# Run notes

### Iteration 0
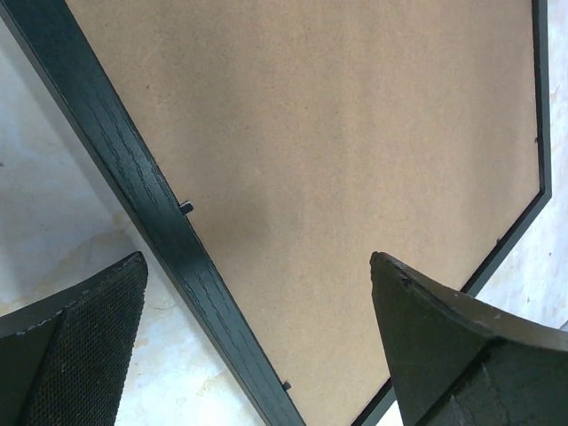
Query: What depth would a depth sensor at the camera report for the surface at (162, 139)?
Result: about 143 millimetres
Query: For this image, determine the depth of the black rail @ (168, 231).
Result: about 148 millimetres

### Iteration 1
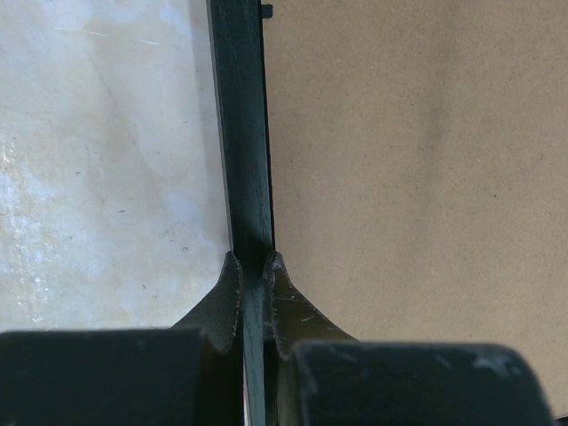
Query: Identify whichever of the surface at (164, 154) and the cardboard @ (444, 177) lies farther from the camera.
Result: the cardboard @ (444, 177)
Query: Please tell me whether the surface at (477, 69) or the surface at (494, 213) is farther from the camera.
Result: the surface at (494, 213)
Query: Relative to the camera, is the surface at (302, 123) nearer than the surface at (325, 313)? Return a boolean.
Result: true
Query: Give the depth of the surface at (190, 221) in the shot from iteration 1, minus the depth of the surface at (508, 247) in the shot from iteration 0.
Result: -211 millimetres
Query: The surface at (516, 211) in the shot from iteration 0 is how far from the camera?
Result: about 366 millimetres
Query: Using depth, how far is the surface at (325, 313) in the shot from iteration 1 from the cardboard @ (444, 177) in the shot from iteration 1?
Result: about 77 millimetres
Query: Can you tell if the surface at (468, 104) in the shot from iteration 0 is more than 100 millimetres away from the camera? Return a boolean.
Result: true
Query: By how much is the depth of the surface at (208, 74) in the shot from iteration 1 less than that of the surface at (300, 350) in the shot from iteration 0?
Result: 76 millimetres
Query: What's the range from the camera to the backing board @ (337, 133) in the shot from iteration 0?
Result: about 202 millimetres
